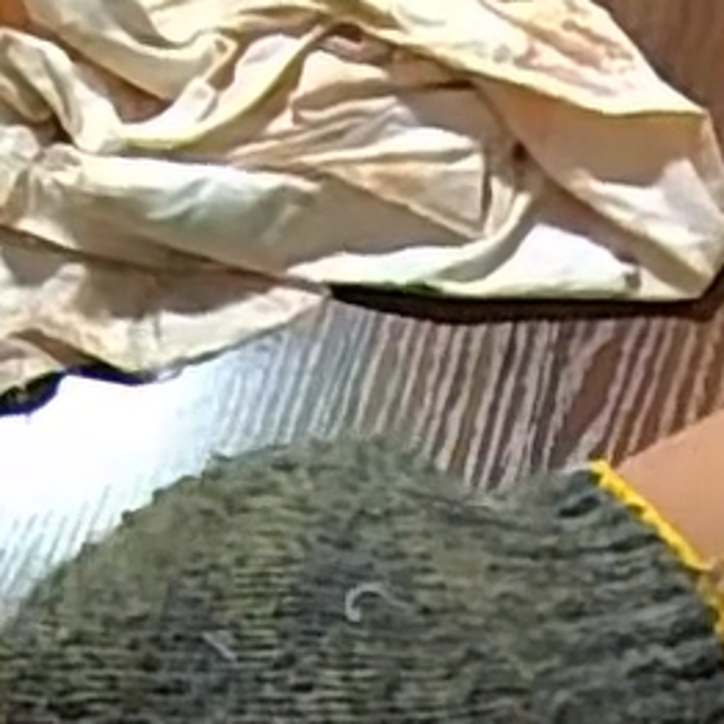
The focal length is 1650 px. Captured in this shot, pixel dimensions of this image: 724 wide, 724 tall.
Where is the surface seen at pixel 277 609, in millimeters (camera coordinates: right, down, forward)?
(-14, 39, 263)

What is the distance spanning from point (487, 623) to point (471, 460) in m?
0.121

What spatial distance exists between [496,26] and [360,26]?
0.115ft

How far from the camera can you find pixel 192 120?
410 mm

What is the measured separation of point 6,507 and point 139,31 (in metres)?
0.127

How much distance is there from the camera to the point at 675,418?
40.7 centimetres

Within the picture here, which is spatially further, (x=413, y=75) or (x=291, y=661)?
(x=413, y=75)

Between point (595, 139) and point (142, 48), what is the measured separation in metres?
0.117

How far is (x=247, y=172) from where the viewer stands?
1.329 ft

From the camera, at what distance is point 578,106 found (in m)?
0.408

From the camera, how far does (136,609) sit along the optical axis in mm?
268

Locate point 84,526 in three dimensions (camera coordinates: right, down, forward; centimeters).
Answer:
(-6.4, 3.8, 37.5)

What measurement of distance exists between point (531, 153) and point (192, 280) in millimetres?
92

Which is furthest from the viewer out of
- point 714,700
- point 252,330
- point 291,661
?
point 252,330

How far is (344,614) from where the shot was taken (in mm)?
266

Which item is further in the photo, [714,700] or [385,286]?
[385,286]

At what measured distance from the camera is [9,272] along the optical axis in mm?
408

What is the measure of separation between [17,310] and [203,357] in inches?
1.86

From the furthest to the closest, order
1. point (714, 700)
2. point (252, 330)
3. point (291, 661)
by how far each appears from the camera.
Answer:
point (252, 330) > point (714, 700) > point (291, 661)

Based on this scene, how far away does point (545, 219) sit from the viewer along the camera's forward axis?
42.1cm

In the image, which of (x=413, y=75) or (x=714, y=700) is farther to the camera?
(x=413, y=75)

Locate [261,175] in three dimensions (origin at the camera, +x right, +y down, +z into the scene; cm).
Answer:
(-2.5, -4.6, 40.5)

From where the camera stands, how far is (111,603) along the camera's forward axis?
270mm
